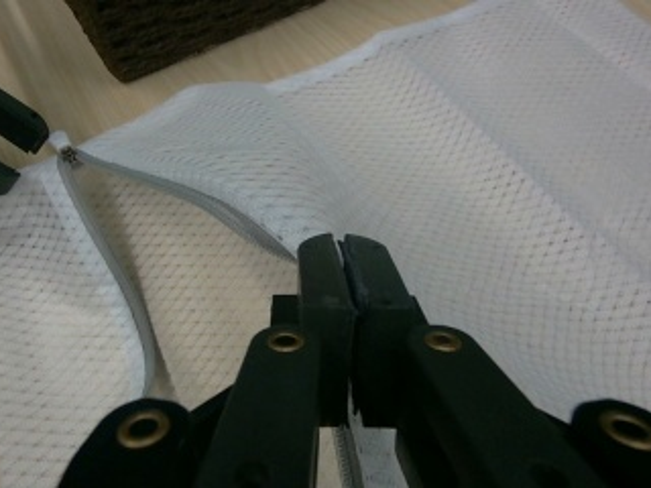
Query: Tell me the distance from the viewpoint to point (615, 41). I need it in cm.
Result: 32.2 cm
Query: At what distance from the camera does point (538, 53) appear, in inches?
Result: 12.4 in
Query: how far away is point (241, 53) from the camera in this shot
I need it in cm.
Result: 31.3 cm
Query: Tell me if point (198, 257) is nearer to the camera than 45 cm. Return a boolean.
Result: true
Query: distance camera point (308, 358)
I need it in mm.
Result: 68 mm
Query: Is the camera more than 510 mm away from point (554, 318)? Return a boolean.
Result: false
